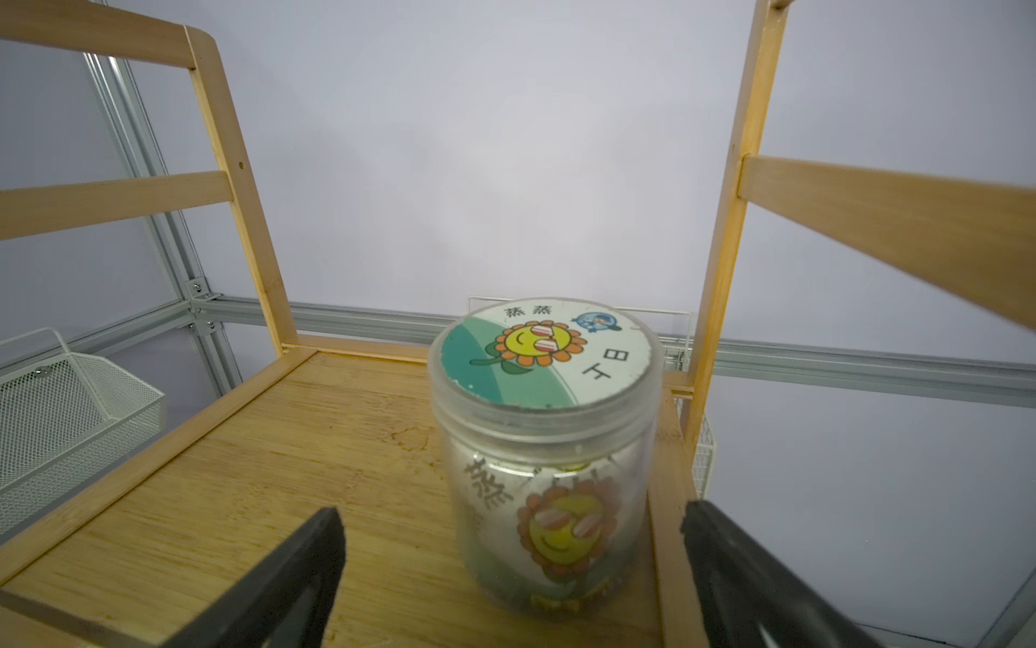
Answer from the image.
The real width of the seed container located at (542, 450) is roughly 6.7 centimetres.
Measured from the camera, the shelf located at (252, 450) is 20.8 centimetres away.
In this image, the depth of the seed container located at (542, 450) is roughly 10.1 centimetres.
